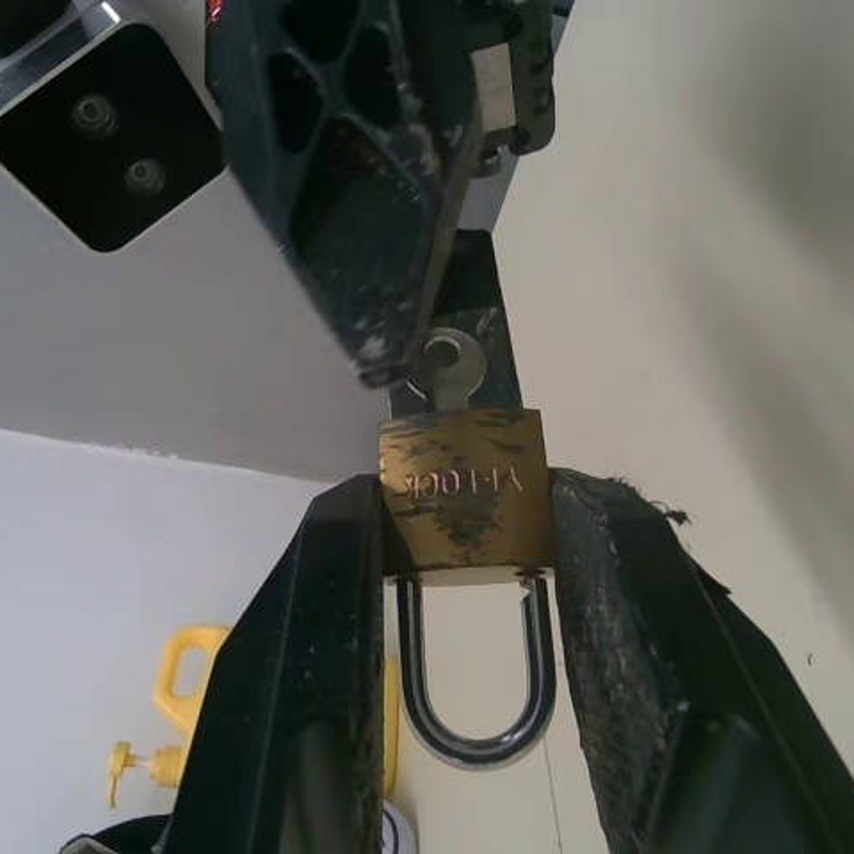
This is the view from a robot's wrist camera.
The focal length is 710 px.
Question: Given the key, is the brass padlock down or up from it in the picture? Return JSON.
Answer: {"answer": "down"}

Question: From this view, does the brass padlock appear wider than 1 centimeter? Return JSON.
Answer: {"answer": true}

